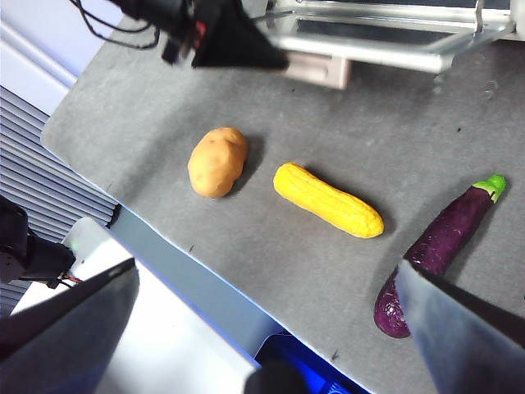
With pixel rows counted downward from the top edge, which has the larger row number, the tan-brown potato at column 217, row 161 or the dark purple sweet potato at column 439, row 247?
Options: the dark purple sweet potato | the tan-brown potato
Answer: the dark purple sweet potato
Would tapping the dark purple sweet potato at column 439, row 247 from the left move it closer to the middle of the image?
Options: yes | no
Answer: no
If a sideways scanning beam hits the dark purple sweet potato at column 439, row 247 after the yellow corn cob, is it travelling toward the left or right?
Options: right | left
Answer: right
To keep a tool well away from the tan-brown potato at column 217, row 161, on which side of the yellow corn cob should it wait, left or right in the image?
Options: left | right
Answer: right
